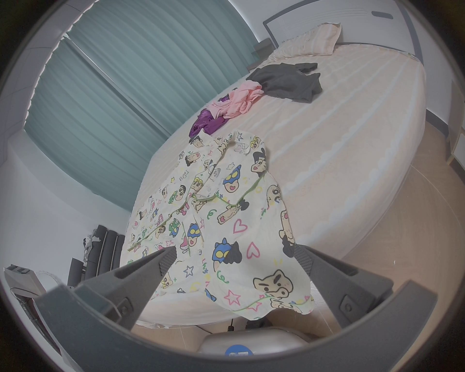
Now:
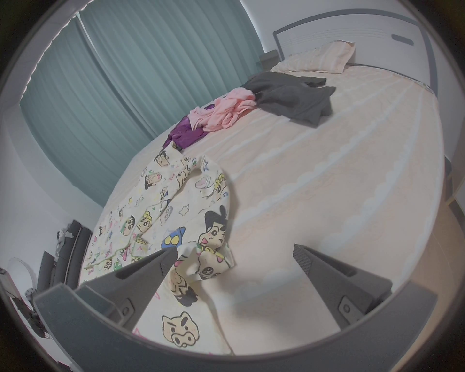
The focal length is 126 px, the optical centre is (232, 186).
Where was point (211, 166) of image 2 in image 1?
[244, 135]
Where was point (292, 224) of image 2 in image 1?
[303, 152]
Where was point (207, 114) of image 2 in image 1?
[226, 105]
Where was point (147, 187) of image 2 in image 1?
[189, 164]
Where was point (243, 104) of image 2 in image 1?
[254, 93]
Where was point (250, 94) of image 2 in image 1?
[257, 84]
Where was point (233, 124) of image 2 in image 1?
[249, 109]
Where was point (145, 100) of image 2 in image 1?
[153, 103]
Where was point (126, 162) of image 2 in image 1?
[143, 164]
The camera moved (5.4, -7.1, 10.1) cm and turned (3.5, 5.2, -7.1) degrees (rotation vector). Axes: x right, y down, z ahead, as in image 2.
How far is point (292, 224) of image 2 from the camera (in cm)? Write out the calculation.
Match in image 1: (303, 152)
Lens distortion: too large to triangulate
Depth by eye ≈ 11.6 cm
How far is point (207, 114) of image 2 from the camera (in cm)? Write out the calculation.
Match in image 1: (226, 105)
Lens distortion: too large to triangulate
Depth by eye ≈ 37.6 cm
